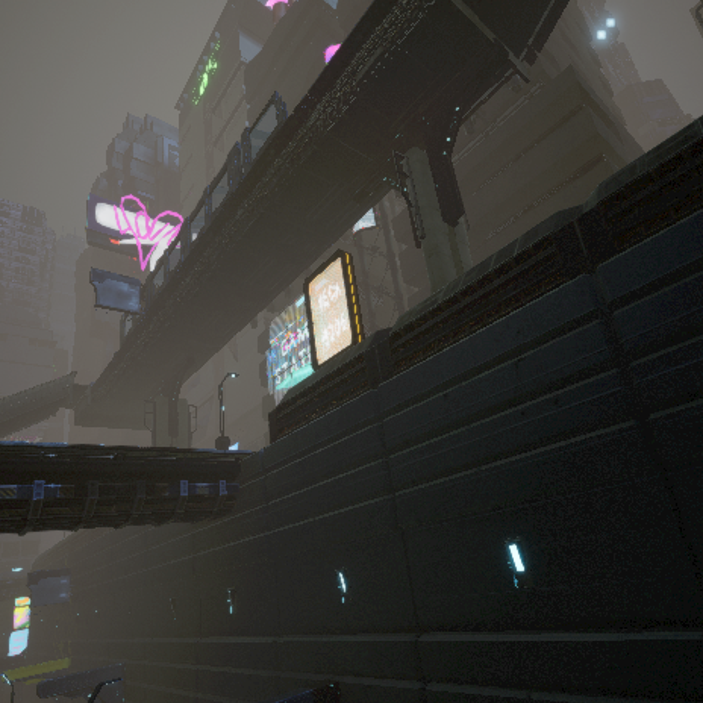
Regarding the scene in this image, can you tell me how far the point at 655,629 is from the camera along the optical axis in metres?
6.89

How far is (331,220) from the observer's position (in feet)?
78.2

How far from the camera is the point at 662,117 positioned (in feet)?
209

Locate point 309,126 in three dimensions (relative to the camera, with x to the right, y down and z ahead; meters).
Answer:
(-1.50, -8.47, 19.53)

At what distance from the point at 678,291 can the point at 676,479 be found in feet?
9.61

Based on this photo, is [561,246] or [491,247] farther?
[491,247]

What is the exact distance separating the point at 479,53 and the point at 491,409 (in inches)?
526

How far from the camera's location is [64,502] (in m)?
14.3

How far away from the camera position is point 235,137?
6521cm

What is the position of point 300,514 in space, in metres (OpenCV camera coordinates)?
(-1.49, 4.92, 14.27)

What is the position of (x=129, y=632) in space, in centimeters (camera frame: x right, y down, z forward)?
(-1145, 1465, 2471)

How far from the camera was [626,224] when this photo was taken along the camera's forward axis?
28.5ft

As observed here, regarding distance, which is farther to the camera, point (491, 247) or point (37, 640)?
point (37, 640)

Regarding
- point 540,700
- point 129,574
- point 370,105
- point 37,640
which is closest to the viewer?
point 540,700

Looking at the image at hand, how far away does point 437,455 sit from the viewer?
1057 centimetres

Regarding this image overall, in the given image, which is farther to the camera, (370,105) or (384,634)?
(370,105)

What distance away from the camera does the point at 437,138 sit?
17910 mm

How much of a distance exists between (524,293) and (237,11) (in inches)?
3078

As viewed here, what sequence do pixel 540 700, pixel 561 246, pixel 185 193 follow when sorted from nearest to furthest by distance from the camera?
pixel 540 700, pixel 561 246, pixel 185 193

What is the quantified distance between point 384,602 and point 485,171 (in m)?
22.6

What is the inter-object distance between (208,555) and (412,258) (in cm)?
1881

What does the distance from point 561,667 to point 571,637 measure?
22.0 inches

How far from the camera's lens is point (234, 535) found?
17243 millimetres
